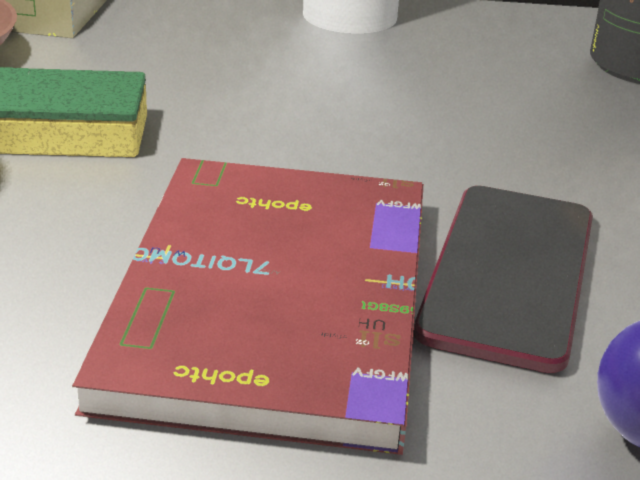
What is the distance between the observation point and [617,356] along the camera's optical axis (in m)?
0.434

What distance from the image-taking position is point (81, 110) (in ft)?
2.054

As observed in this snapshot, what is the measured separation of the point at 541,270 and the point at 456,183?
107 mm

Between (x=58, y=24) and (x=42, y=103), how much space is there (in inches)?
6.95

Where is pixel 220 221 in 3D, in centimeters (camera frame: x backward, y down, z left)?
(-55.6, -1.0, 5.1)

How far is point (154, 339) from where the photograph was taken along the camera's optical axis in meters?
0.471

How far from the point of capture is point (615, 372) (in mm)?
432

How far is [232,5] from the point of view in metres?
0.866

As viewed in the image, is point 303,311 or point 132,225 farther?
point 132,225

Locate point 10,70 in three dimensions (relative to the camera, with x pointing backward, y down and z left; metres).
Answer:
(-0.668, -0.105, 0.192)

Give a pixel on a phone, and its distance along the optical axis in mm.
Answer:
(508, 280), 539 mm

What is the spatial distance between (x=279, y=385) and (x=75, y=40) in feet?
1.410

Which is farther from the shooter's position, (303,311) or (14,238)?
(14,238)

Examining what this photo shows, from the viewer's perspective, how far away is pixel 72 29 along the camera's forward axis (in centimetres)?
78.8

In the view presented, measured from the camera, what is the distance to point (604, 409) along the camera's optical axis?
1.455 feet

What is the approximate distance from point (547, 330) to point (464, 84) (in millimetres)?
295

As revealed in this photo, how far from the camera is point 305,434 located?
0.445 metres

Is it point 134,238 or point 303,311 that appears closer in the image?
point 303,311
